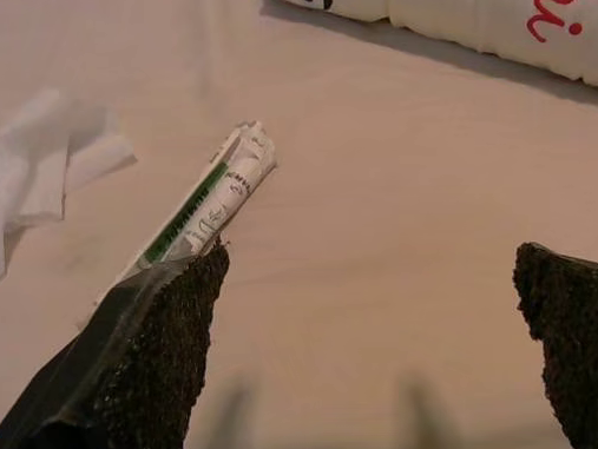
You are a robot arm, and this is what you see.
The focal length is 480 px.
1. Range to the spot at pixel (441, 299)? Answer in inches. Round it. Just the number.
9
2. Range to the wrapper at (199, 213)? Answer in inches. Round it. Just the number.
10
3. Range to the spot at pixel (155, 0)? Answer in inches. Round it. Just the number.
16
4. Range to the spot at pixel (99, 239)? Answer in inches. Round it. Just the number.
10
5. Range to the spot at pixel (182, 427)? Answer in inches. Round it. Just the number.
3
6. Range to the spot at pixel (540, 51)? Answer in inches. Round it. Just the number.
11
